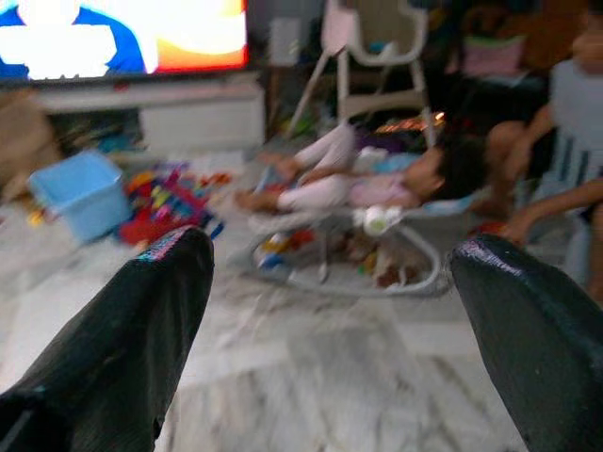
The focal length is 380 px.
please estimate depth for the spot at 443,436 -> Around 86.5 cm
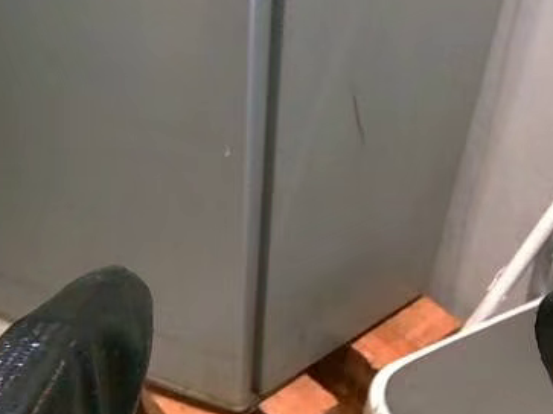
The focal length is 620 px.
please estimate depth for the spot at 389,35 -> Around 68.0 cm
